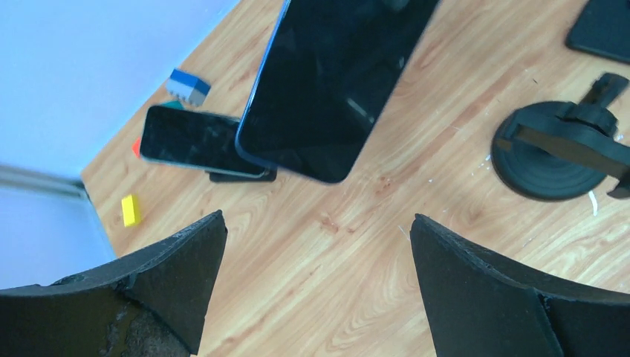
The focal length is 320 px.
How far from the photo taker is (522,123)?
0.200 meters

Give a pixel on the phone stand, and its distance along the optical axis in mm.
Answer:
[553,152], 206 mm

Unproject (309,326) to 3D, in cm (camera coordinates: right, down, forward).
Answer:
(-1.4, 18.4, 40.5)

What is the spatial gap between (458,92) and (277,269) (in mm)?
331

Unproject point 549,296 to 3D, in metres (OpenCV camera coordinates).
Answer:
(0.044, 0.022, 0.062)

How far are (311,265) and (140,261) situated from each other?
1.140ft

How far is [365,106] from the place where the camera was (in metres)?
0.176

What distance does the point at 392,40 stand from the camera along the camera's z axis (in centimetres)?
16.2

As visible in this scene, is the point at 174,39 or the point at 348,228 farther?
the point at 174,39

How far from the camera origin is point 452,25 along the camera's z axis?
16.77 inches

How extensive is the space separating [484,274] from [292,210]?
1.229 ft

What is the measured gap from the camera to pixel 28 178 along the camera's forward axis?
0.567 metres

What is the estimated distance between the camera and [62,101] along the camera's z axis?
0.523m

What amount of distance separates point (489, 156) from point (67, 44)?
60.6 cm

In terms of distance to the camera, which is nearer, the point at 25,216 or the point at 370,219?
the point at 370,219

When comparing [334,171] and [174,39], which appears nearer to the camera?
[334,171]

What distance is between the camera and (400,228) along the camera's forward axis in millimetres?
393

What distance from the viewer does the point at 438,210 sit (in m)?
0.382
